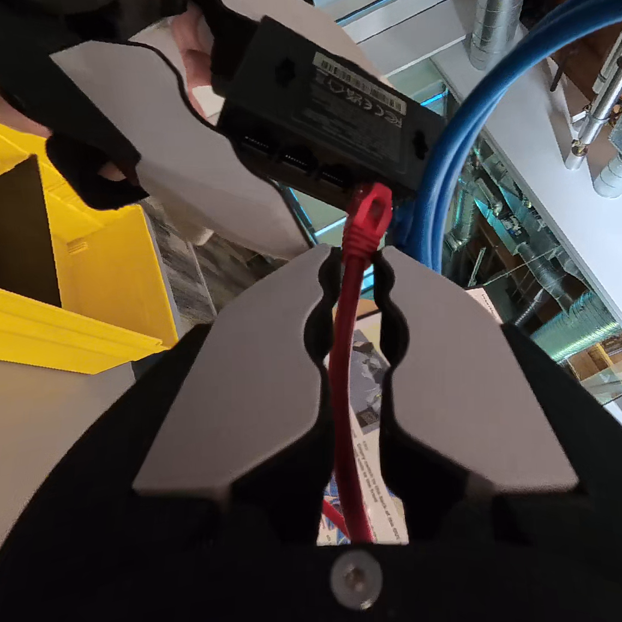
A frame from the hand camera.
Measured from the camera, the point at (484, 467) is 0.066 m away.
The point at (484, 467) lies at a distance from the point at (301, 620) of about 0.033 m.
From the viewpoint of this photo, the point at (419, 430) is 0.072 m away.
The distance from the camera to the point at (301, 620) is 0.051 m.
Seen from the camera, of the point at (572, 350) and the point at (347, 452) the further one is the point at (572, 350).
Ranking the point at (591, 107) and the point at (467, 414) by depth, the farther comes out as the point at (591, 107).
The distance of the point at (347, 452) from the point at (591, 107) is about 2.999 m.
